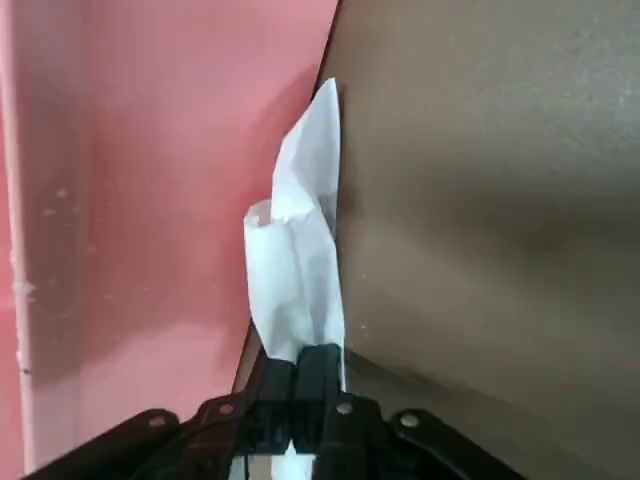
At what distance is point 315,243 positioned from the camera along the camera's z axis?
0.15 meters

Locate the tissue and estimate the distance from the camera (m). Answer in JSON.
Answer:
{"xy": [298, 271], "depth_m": 0.151}

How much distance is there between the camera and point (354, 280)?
15.9 cm

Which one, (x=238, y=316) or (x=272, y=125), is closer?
(x=272, y=125)

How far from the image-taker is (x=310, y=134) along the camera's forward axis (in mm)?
146

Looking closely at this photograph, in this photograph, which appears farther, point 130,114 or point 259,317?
point 259,317

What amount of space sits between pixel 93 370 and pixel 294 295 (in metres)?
0.07

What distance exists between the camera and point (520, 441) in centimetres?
12.4

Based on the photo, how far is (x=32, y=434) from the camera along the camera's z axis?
0.422 feet

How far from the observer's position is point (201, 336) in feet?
0.58

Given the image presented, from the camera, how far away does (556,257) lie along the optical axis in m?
0.11

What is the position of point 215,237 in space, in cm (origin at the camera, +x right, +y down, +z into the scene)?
(-4.2, -0.3, 15.2)

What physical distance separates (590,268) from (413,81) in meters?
0.08

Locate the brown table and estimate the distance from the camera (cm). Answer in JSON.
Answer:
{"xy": [499, 200], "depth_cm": 11.8}

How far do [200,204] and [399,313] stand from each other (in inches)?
3.30

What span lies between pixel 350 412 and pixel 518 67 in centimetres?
10.6

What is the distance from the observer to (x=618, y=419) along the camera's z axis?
0.11 m

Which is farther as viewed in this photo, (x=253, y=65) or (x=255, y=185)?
(x=255, y=185)

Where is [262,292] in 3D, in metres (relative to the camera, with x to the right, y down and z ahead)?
(-0.023, 0.018, 0.145)
